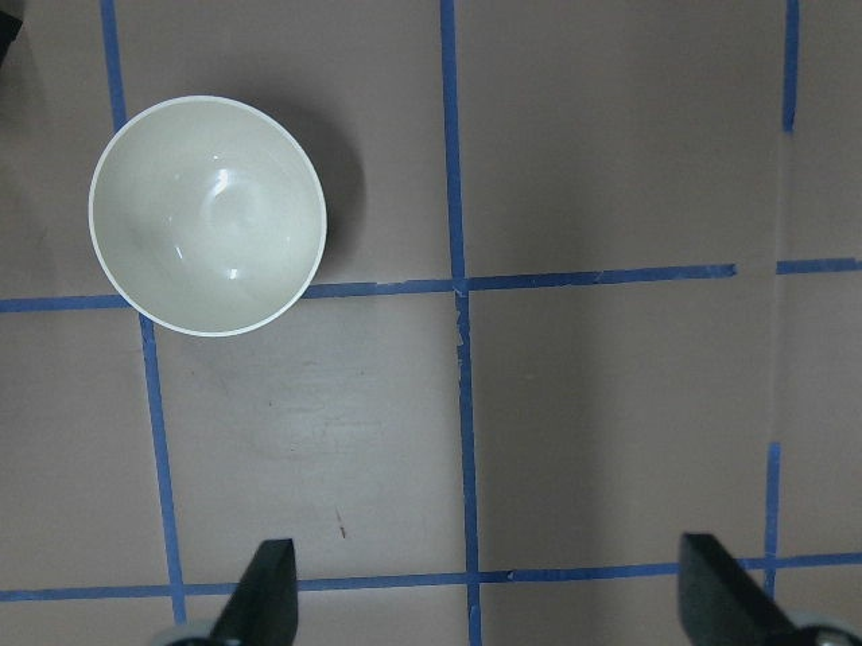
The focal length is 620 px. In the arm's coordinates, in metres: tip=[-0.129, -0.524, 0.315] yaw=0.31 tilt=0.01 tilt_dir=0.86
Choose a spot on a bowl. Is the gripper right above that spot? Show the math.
Bowl: pixel (208, 209)
Going straight down, the gripper lands at: (451, 354)
Gap right in the picture: about -0.178 m
Gap up in the picture: about 0.114 m
Picture right, in the arm's axes = (cos(yaw), sin(yaw)) = (cos(0.31), sin(0.31)) = (0.952, 0.305)
Picture up, in the arm's axes = (-sin(yaw), cos(yaw)) = (-0.305, 0.952)
Move = gap right * picture right + gap up * picture up = -0.178 * (0.952, 0.305) + 0.114 * (-0.305, 0.952) = (-0.204, 0.054) m
Target = tip + move = (-0.129, -0.524) + (-0.204, 0.054) = (-0.333, -0.470) m
Distance to move = sqrt((-0.204)^2 + 0.054^2) = 0.211 m
Lined up (within 0.02 m)? 0.211 >= 0.02, so no
